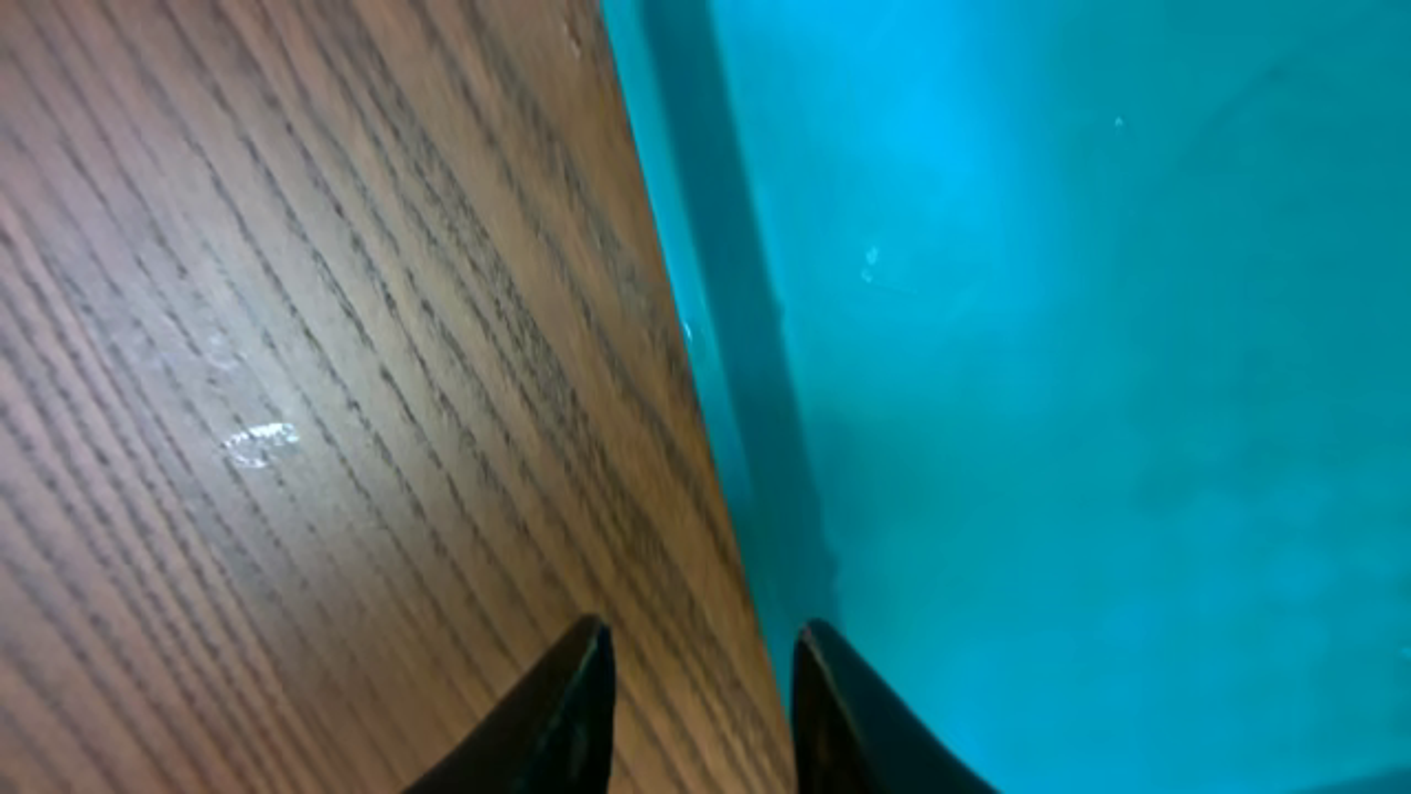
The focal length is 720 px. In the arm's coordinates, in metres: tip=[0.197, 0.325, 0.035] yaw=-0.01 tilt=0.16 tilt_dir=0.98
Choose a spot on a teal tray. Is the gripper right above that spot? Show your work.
Teal tray: at (1030, 210)
Where the gripper would land: (680, 516)
Error right in the picture ≈ 0.059 m
Error up in the picture ≈ 0.056 m
Picture right, in the arm's axes = (cos(yaw), sin(yaw)) = (cos(-0.01), sin(-0.01)) = (1.000, -0.010)
Picture up, in the arm's axes = (-sin(yaw), cos(yaw)) = (0.010, 1.000)
Move = error right · picture right + error up · picture up = 0.059 · (1.000, -0.010) + 0.056 · (0.010, 1.000) = (0.060, 0.055) m
Goal = tip + move = (0.197, 0.325) + (0.060, 0.055) = (0.257, 0.380) m
Length of the move = √(0.060² + 0.055²) = 0.081 m
Lined up (within 0.02 m)? 0.081 ≥ 0.02, so no
